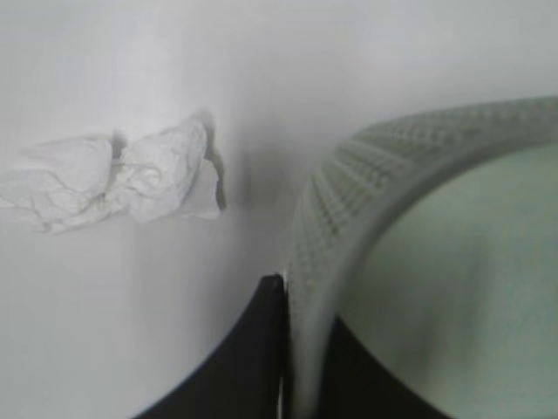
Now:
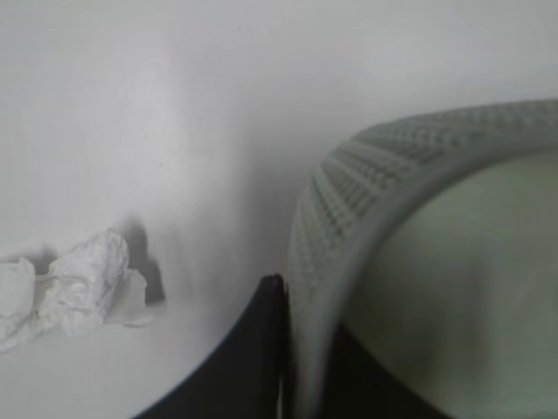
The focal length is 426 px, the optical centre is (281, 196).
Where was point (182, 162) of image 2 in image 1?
[259, 64]
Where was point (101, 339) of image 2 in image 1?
[160, 231]
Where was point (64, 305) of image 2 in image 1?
[134, 190]
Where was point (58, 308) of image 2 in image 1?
[127, 193]
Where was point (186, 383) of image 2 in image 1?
on the gripper
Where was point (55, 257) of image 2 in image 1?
[125, 144]
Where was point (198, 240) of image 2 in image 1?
[264, 146]
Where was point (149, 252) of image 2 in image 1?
[215, 151]
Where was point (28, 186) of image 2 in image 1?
[105, 68]
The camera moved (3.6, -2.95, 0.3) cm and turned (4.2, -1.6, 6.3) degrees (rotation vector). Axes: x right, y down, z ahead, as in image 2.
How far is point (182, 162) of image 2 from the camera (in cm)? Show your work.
Match in image 1: (259, 64)
Lens distortion: small
Corrected for the turn = (259, 64) rotated by (-4.2, 1.6, -6.3) degrees = (259, 100)
Parallax in x = 259 - 182 = 77 px
Pixels from centre = 259 - 281 = -22 px
Depth = (focal length × move right - pixels from centre × move ahead) / parallax = (426 × 3.6 - (-22) × 0.3) / 77 = (1533.6 - (-6.6)) / 77 = 1540.2 / 77 = 20.0 cm
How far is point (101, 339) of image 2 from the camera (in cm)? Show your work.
Match in image 1: (160, 231)
Lens distortion: small
Corrected for the turn = (160, 231) rotated by (-4.2, 1.6, -6.3) degrees = (178, 275)
Parallax in x = 178 - 101 = 77 px
Pixels from centre = 178 - 281 = -103 px
Depth = (focal length × move right - pixels from centre × move ahead) / parallax = (426 × 3.6 - (-103) × 0.3) / 77 = (1533.6 - (-30.9)) / 77 = 1564.5 / 77 = 20.3 cm
